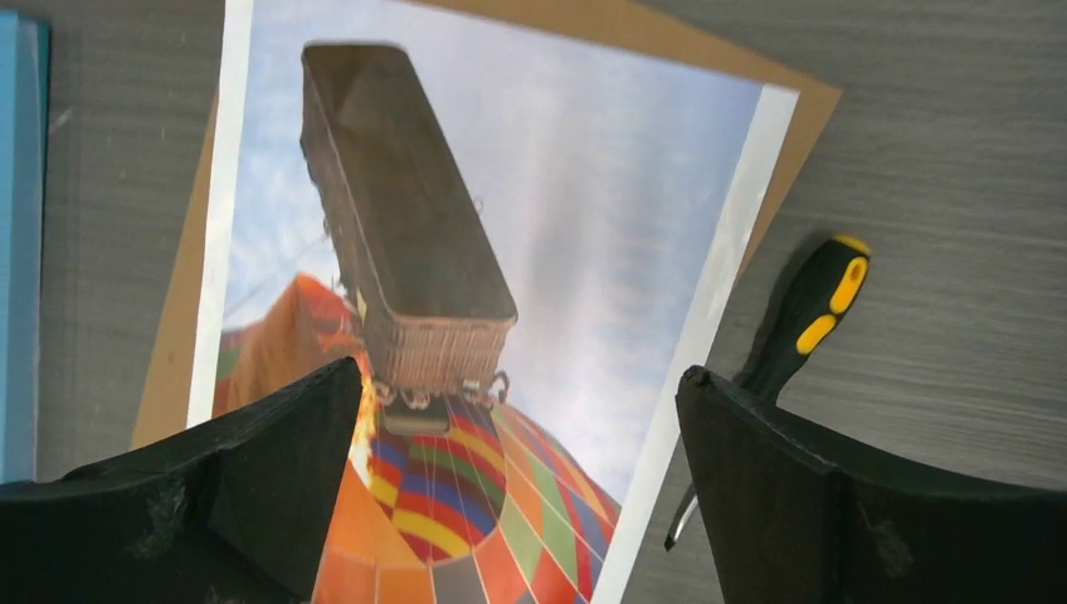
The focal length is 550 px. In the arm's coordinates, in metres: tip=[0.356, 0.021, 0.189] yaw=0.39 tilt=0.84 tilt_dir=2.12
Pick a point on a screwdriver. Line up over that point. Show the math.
Screwdriver: pixel (832, 276)
Where the gripper would land: (567, 329)
Error right in the image: about 0.133 m
Error up in the image: about 0.030 m
Image right, in the arm's axes = (cos(yaw), sin(yaw)) = (cos(0.39), sin(0.39)) = (0.925, 0.380)
Image up, in the arm's axes = (-sin(yaw), cos(yaw)) = (-0.380, 0.925)
Move = error right * image right + error up * image up = 0.133 * (0.925, 0.380) + 0.030 * (-0.380, 0.925) = (0.112, 0.078) m
Target = tip + move = (0.356, 0.021) + (0.112, 0.078) = (0.468, 0.099) m
Length of the move = sqrt(0.112^2 + 0.078^2) = 0.136 m
Lined up to begin with (within 0.02 m)? 0.136 >= 0.02, so no
